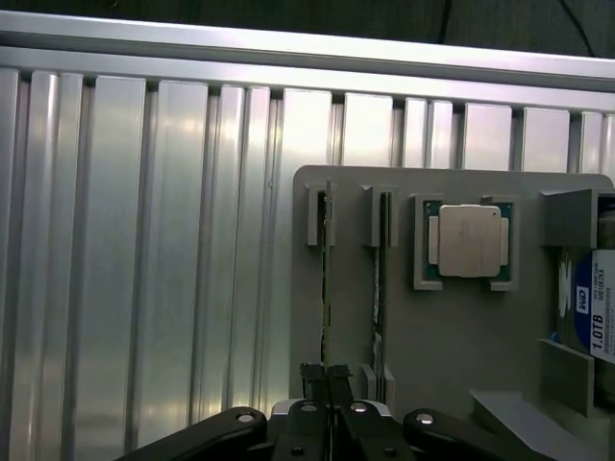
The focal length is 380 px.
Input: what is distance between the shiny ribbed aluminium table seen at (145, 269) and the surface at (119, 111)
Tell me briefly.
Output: Around 10.2 centimetres, point to point.
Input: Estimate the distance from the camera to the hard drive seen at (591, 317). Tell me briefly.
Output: Around 20.9 centimetres.
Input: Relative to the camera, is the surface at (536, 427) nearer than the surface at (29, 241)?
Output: Yes.
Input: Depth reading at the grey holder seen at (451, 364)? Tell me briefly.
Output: Looks like 23.8 centimetres.
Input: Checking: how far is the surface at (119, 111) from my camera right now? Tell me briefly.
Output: It's 23.9 centimetres away.
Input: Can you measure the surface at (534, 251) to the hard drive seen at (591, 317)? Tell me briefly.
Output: 5.0 centimetres
